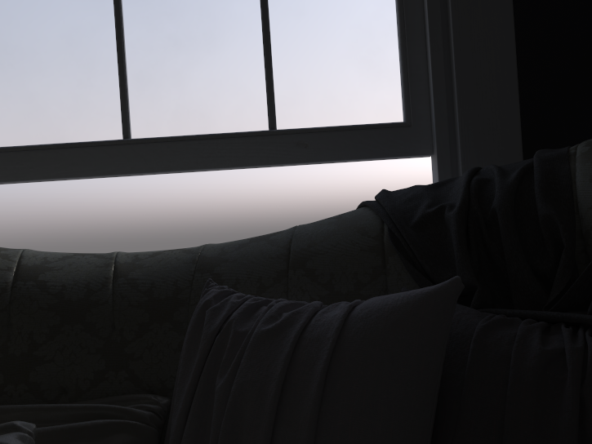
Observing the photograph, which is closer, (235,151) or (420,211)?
(420,211)

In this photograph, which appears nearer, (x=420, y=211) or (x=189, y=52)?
(x=420, y=211)

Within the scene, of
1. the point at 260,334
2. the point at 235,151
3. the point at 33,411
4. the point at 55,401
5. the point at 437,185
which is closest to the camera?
the point at 260,334

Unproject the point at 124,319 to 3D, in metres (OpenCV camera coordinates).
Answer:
(-0.35, 0.20, 1.51)

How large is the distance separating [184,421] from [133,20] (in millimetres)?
1348

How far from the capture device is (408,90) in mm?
2124

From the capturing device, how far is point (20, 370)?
1.46 m

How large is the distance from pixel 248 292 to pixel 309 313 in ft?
1.05

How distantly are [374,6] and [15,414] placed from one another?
148 centimetres

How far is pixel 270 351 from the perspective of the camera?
1182mm

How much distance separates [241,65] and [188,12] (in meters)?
0.22

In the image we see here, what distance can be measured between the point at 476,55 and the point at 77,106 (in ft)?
3.83

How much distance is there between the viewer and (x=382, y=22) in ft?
7.06

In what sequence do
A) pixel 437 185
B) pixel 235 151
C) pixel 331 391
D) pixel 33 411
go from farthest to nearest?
pixel 235 151
pixel 437 185
pixel 33 411
pixel 331 391

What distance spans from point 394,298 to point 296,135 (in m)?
1.04

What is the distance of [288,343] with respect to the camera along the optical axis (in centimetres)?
117

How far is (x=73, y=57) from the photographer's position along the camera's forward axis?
2.17m

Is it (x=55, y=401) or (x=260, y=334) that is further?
(x=55, y=401)

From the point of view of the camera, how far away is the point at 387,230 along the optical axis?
152cm

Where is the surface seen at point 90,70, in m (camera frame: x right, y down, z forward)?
(-0.60, -0.44, 2.17)

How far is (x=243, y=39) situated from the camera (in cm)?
216

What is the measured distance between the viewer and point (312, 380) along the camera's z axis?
1.12 m

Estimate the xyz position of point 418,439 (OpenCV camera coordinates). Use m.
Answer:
(0.19, 0.33, 1.09)
